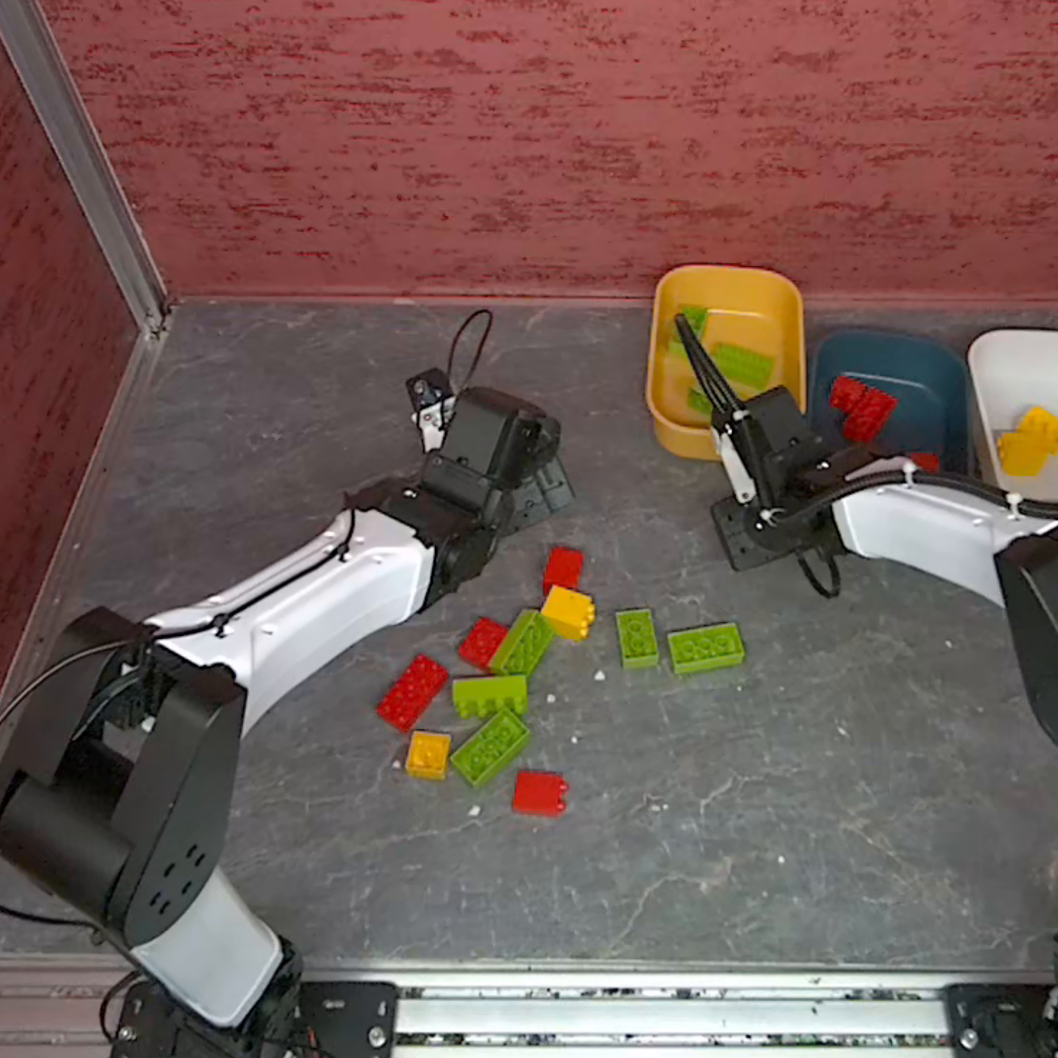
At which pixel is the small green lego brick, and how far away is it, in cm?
(638, 635), 94.7 cm
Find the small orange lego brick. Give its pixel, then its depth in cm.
(428, 757), 88.3 cm
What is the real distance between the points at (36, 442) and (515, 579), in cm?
50.1
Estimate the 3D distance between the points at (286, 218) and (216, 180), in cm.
8.3
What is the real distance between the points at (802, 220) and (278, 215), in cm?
59.6
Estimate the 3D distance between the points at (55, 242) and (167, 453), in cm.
24.5
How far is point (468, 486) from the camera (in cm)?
70.8
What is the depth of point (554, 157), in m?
1.105
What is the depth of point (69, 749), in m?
0.466
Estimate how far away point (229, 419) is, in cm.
113.0
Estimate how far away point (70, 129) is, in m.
1.052
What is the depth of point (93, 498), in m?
1.117
